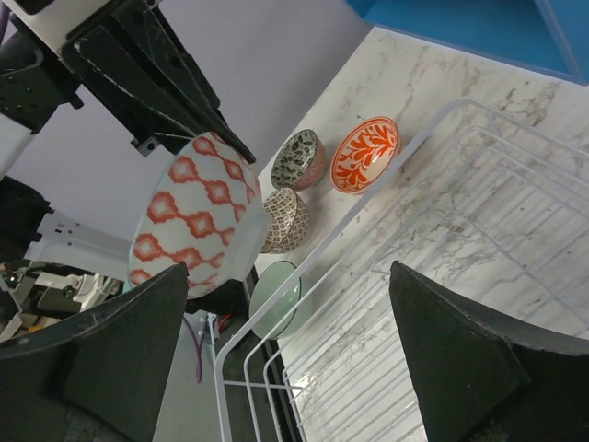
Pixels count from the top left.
Query: With 12 o'clock as straight ahead, which is closer to the direction of the rack @ (481, 200) for a viewer in front of the camera looking back at it: 3 o'clock or 9 o'clock?
Result: 9 o'clock
Query: Pulling the rack @ (481, 200) to centre it in the picture: is the leading edge its right or left side?
Result: left
